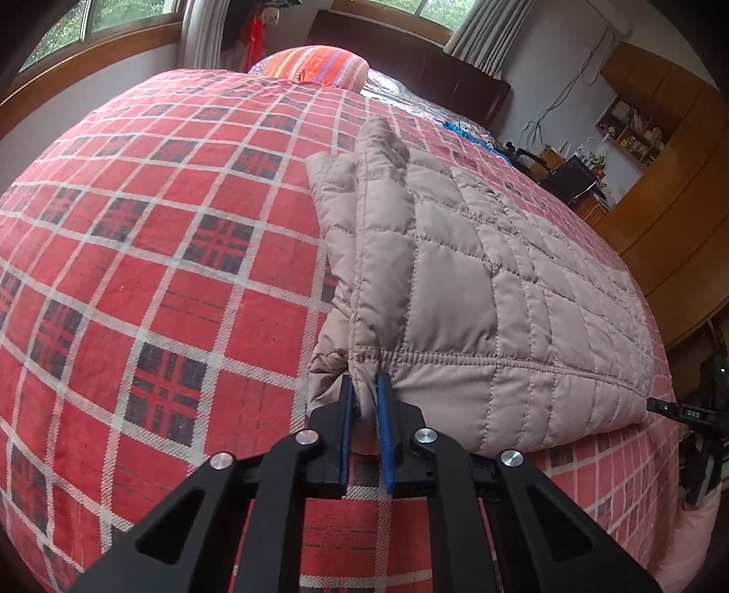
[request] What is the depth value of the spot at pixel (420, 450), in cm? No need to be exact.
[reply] ~7 cm
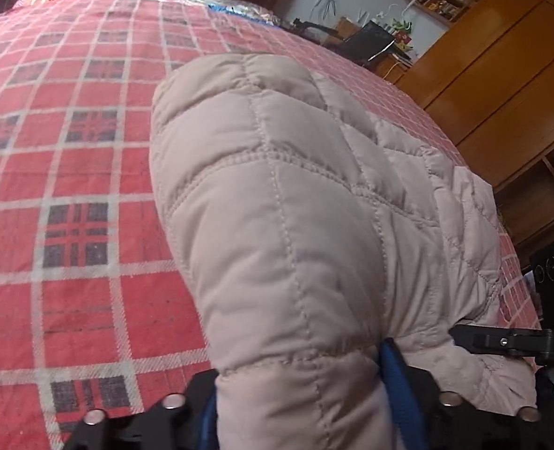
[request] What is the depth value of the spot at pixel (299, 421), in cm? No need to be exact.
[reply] ~6 cm
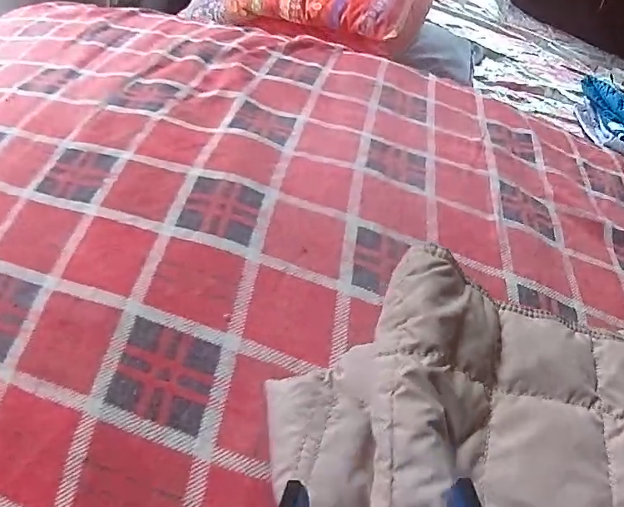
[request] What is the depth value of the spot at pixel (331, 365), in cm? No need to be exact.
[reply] ~21 cm
